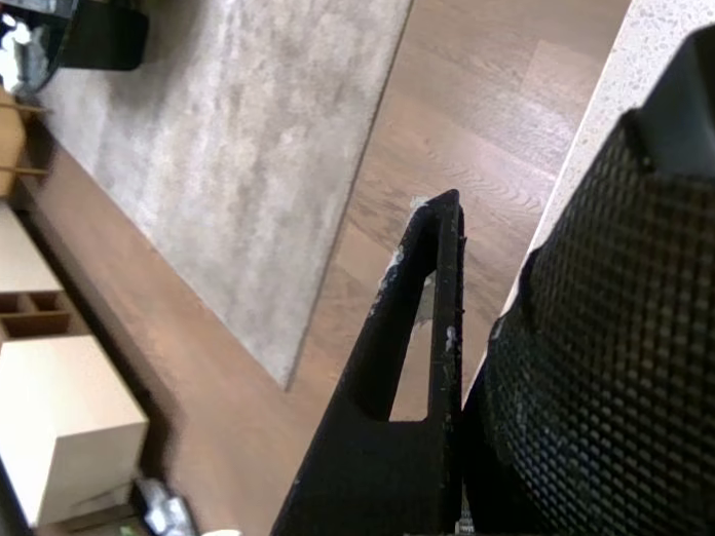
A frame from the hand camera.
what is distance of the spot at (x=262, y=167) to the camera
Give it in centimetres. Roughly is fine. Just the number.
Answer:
228
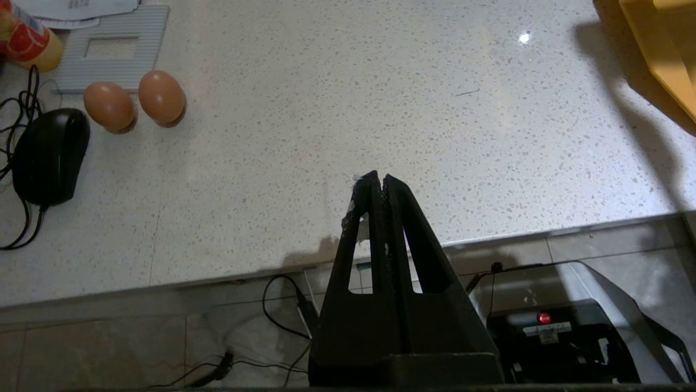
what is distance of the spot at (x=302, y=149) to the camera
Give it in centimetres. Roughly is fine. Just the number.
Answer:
38
